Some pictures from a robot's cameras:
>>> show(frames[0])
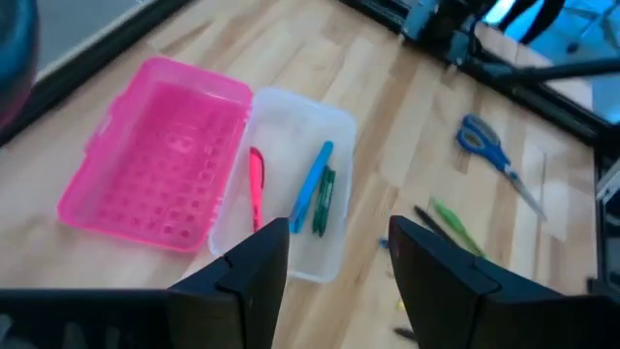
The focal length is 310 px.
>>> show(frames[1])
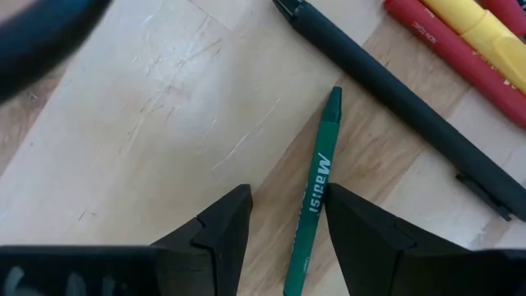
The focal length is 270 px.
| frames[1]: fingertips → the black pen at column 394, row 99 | 54 millimeters |
